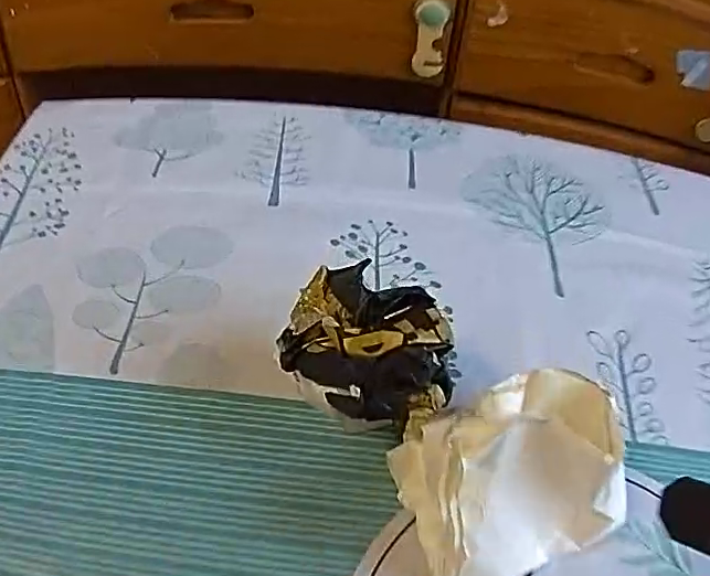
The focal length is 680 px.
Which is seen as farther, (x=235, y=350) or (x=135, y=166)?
(x=135, y=166)

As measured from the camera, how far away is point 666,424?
32.8 cm

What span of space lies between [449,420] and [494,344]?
0.11 m

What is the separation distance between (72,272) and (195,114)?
16.5 cm

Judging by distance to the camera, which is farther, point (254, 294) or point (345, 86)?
point (345, 86)

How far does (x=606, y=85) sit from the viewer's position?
26.35 inches

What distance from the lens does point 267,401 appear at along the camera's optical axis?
0.32 meters

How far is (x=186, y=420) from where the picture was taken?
31.0 cm

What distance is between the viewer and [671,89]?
2.146 ft

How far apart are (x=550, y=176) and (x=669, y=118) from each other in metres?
0.33

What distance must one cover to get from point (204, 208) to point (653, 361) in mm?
276

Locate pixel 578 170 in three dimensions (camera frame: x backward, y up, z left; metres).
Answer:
(-0.464, 0.089, -0.158)

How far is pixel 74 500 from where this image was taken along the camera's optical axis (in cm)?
27.8

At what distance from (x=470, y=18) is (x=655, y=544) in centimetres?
53.0

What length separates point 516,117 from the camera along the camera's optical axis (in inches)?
28.32

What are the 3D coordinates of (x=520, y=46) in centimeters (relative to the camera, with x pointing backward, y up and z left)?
(-65.5, 25.3, -17.0)

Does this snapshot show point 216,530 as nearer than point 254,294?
Yes

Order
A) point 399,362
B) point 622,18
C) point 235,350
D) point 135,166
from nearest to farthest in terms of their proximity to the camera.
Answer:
point 399,362 < point 235,350 < point 135,166 < point 622,18

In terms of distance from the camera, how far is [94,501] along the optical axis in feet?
0.91

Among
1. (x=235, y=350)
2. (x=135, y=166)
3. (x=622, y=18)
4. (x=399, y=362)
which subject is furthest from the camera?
(x=622, y=18)

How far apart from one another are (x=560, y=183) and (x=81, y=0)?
53.5 cm

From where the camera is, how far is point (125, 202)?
40.9 centimetres

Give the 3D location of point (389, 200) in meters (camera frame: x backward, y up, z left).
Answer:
(-0.421, 0.055, -0.022)
